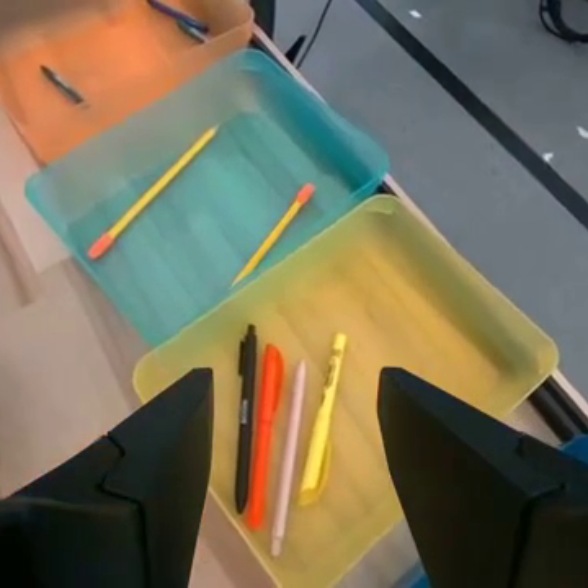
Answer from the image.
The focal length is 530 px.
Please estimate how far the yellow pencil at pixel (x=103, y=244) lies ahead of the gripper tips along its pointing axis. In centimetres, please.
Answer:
Approx. 36.9 centimetres
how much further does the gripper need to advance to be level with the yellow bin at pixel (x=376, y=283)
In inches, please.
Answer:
Approx. 14.0 inches
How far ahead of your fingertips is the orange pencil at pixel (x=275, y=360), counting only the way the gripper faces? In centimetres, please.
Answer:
Approx. 29.0 centimetres
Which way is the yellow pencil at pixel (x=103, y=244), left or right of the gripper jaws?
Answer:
Left
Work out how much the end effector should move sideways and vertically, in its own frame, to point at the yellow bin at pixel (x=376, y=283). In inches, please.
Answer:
3.8 inches right, 4.0 inches down
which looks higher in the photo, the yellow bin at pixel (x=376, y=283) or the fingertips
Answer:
The yellow bin at pixel (x=376, y=283)
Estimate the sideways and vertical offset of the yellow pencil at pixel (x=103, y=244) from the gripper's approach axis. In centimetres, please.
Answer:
15.0 centimetres left, 6.9 centimetres down
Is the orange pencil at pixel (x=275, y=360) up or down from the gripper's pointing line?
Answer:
Down
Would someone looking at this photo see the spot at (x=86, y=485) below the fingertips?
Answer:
Yes
